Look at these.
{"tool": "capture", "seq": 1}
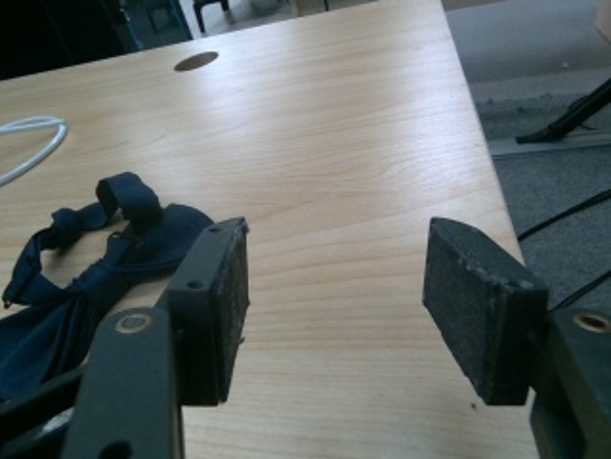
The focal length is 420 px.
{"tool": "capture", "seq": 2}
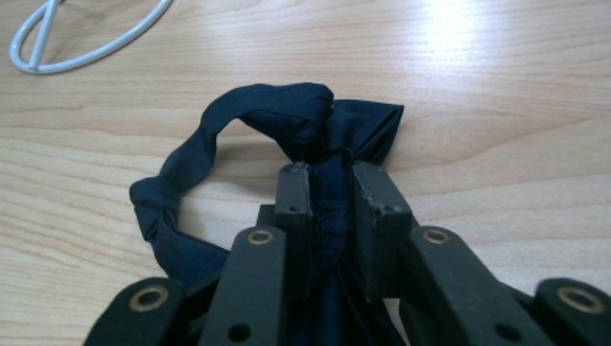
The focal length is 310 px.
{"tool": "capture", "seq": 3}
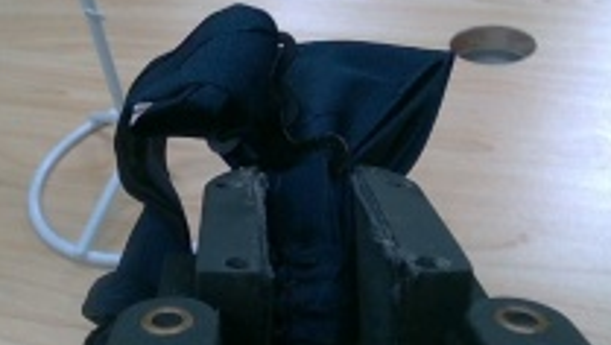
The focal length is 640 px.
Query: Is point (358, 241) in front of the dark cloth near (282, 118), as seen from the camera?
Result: Yes.
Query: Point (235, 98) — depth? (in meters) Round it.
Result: 0.11 meters.
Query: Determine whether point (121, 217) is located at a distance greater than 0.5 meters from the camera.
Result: No.
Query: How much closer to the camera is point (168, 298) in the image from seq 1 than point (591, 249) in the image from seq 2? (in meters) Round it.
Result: 0.02 meters.
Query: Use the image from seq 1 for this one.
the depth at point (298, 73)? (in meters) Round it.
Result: 0.34 meters.
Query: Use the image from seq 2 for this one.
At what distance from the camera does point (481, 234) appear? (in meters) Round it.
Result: 0.10 meters.
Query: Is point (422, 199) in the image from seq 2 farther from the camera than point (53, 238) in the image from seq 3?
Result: No.
